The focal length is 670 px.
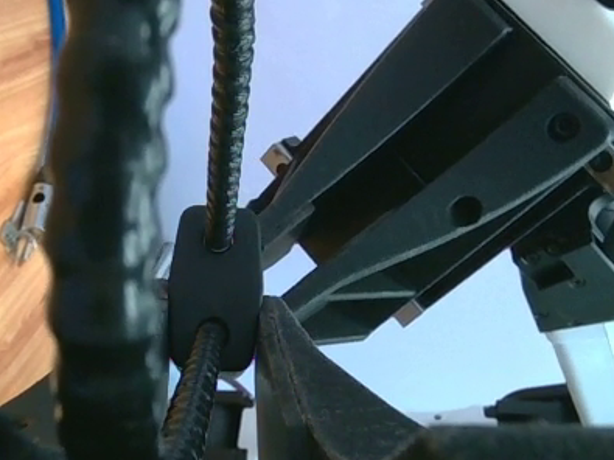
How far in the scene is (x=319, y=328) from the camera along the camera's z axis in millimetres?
219

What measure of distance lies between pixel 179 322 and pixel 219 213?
2.3cm

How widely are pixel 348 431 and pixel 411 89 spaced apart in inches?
5.34

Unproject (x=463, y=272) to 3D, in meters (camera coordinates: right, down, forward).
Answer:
(0.049, 0.014, 0.223)

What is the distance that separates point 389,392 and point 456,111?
74.2 cm

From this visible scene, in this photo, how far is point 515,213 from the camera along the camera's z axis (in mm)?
203

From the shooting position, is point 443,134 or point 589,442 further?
point 443,134

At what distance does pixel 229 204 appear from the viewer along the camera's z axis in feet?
0.401

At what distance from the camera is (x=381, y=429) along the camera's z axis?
0.250 feet

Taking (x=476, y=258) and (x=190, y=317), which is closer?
(x=190, y=317)

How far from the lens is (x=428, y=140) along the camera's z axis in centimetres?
20.4

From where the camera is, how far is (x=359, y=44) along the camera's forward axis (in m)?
0.715

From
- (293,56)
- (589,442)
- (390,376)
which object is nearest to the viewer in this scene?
(589,442)

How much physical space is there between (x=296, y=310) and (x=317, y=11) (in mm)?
580

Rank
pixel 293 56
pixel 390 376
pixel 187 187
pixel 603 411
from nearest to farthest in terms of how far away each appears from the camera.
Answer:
pixel 603 411, pixel 293 56, pixel 187 187, pixel 390 376

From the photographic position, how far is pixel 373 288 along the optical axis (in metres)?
0.206

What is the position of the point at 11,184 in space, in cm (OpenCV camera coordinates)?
(-21.7, -3.4, 46.8)

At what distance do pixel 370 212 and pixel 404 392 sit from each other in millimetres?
724

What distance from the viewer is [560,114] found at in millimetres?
186

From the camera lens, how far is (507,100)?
0.196 m

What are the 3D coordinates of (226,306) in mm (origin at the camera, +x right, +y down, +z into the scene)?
(-16, 15, 132)

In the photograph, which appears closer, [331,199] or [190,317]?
[190,317]

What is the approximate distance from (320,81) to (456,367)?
395 mm
